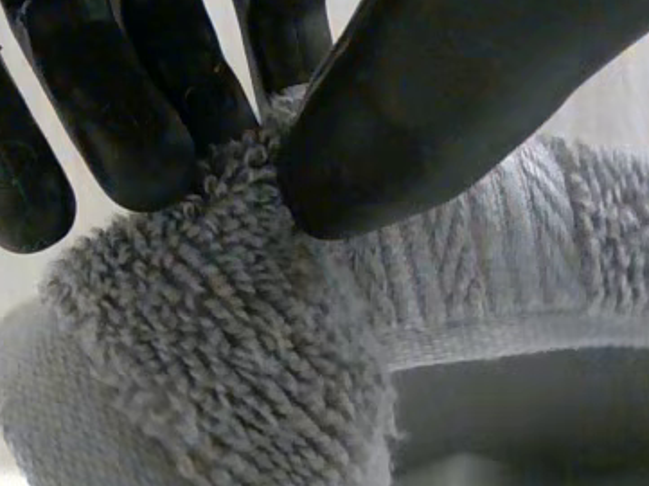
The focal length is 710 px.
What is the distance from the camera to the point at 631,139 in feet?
2.15

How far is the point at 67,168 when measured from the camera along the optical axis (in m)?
0.52

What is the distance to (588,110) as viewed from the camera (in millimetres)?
642

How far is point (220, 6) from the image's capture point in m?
0.55

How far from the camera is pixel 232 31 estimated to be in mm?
549
